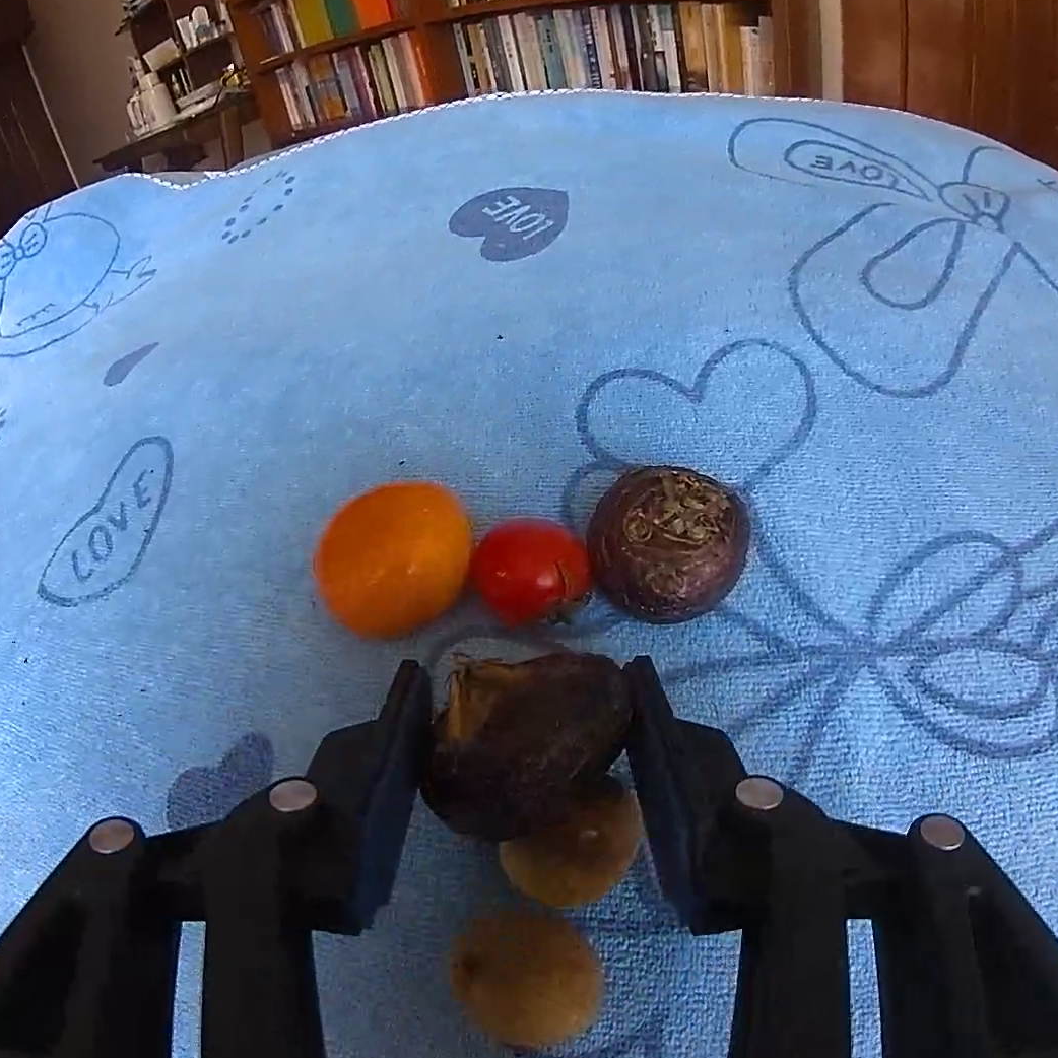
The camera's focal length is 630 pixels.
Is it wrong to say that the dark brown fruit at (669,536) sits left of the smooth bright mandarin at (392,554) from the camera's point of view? Yes.
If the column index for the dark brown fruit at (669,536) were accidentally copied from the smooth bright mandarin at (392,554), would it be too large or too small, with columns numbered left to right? Too small.
